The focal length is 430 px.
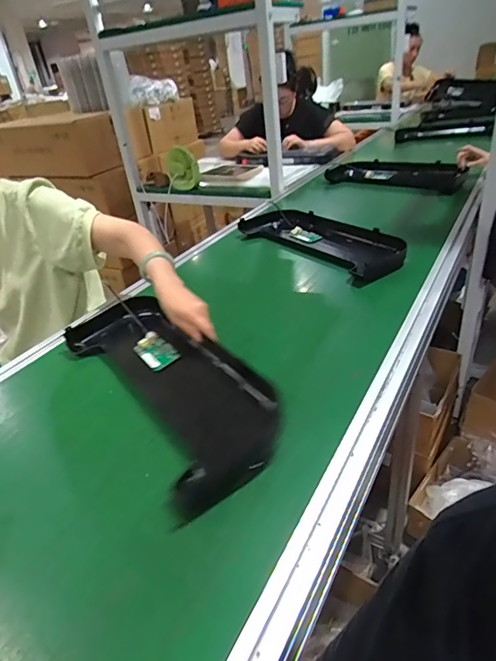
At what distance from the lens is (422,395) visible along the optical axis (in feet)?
3.92

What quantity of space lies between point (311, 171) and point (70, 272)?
1148mm

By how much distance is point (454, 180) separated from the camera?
155.6 cm

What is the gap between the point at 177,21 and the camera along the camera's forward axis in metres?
1.65

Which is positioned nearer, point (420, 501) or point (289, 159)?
point (420, 501)

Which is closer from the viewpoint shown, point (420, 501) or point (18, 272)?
point (18, 272)

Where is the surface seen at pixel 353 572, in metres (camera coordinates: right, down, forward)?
(0.224, 0.513, 0.914)

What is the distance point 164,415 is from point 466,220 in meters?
0.99

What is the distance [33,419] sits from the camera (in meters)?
0.71

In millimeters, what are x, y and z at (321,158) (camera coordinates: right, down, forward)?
(336, -787, 1979)

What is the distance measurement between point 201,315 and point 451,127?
218.2 centimetres

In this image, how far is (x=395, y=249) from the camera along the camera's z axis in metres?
1.03

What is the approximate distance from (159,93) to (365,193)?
1.53 metres

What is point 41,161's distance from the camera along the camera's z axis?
2.16 metres

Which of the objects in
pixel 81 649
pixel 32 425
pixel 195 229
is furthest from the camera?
pixel 195 229

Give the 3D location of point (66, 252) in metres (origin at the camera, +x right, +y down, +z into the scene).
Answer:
(-0.394, -0.169, 0.939)

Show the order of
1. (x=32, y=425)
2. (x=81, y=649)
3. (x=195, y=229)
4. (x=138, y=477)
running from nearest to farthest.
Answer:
1. (x=81, y=649)
2. (x=138, y=477)
3. (x=32, y=425)
4. (x=195, y=229)

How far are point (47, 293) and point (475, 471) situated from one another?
1.30 meters

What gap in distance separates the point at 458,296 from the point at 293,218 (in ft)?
3.55

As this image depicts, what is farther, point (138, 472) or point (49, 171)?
point (49, 171)

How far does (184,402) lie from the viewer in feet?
2.14

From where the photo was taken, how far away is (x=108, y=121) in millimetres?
1928

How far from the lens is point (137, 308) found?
0.88 meters
